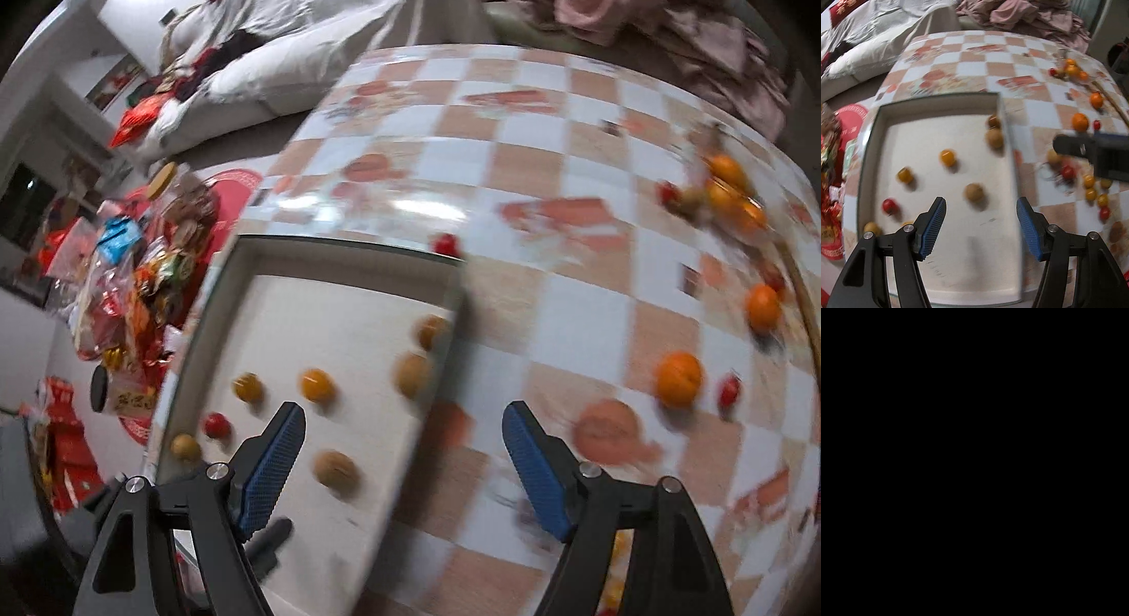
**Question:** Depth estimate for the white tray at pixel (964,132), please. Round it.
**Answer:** roughly 22 centimeters

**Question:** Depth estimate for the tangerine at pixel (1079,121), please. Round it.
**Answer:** roughly 20 centimeters

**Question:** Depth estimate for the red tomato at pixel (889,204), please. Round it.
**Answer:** roughly 15 centimeters

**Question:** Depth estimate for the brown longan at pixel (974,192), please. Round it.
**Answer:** roughly 16 centimeters

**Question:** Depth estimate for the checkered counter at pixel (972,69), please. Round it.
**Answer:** roughly 29 centimeters

